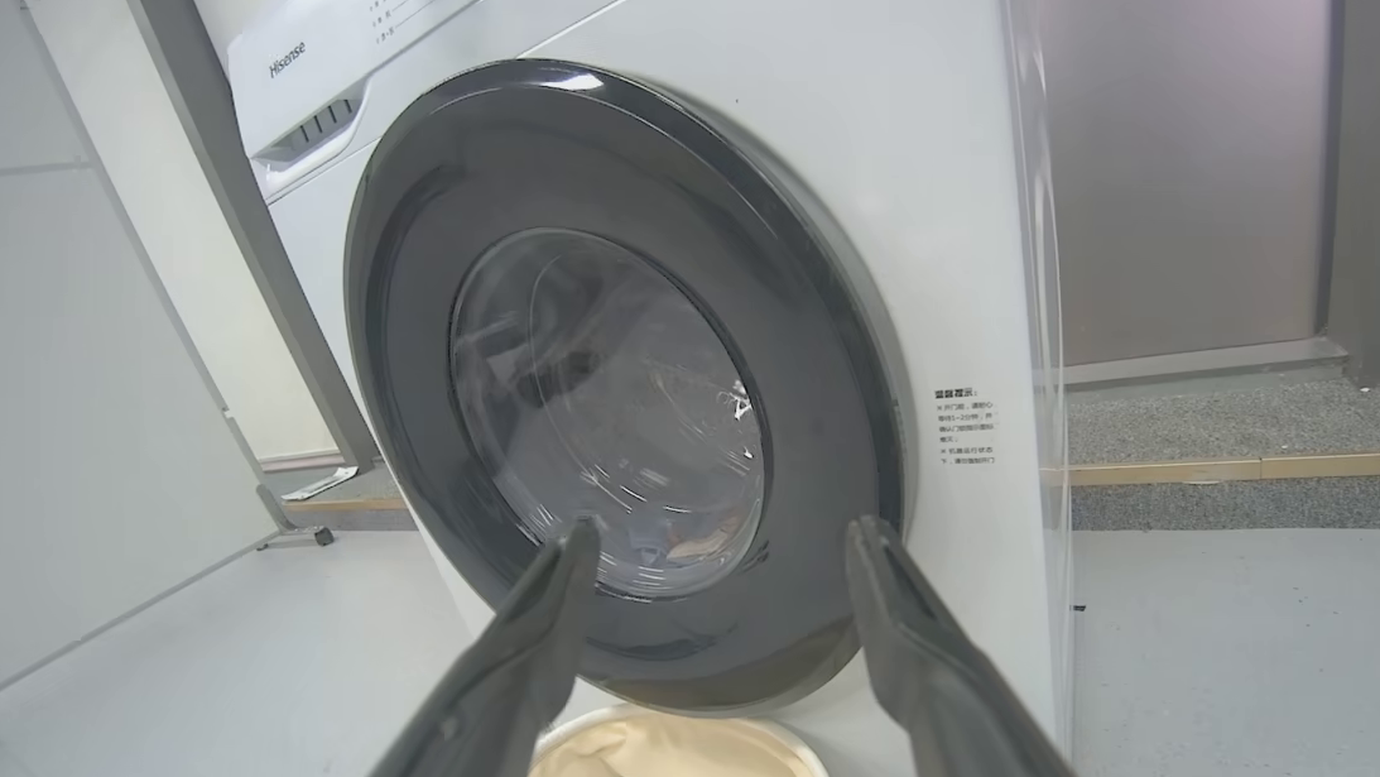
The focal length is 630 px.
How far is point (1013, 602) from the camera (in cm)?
38.6
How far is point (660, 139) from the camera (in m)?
0.32
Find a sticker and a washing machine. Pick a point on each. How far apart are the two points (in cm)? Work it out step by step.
Sticker: pixel (965, 412), depth ≈ 35.0 cm
Washing machine: pixel (662, 212), depth ≈ 35.0 cm
Offset across the image ≈ 20.3 cm
Depth offset = 35.0 - 35.0 = 0.0 cm
Distance = √(offset across the image² + depth offset²) = √(20.3² + 0.0²) = 20.3 cm
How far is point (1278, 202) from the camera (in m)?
0.94
